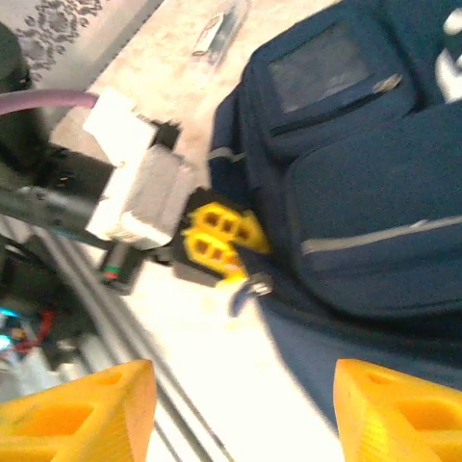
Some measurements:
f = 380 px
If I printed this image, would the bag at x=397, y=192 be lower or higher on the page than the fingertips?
In the image, the bag at x=397, y=192 appears higher than the fingertips.
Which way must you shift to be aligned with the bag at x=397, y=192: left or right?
Right.
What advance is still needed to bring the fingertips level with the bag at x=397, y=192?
Roughly 5.8 inches ahead of the tips.
